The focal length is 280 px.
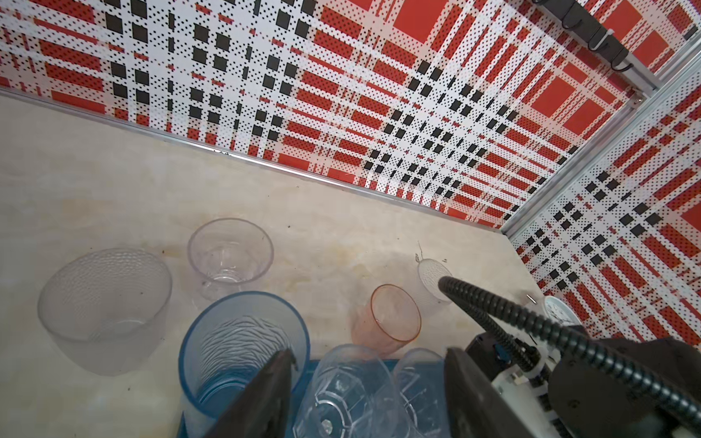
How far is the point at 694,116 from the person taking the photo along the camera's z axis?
1.701ft

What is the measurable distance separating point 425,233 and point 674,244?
0.498m

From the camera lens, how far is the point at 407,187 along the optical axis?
0.730m

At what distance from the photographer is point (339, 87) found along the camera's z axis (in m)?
0.527

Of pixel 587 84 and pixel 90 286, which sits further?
pixel 587 84

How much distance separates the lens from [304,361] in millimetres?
206

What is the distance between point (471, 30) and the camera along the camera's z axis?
18.69 inches

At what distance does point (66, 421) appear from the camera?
0.248 m

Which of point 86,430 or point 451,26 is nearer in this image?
point 86,430

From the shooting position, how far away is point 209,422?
16.8cm

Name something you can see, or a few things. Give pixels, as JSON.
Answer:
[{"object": "pink glass", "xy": [388, 318]}, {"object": "frosted glass", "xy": [431, 279]}]

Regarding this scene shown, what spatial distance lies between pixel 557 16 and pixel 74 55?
0.771m

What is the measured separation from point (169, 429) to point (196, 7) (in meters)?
0.501

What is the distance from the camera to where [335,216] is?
0.549 meters

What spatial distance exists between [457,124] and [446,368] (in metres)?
0.615

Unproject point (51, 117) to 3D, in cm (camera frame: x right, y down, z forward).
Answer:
(-44.0, -14.2, 43.1)

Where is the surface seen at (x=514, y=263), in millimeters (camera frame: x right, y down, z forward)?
(438, 110, 717)

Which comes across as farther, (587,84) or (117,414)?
(587,84)
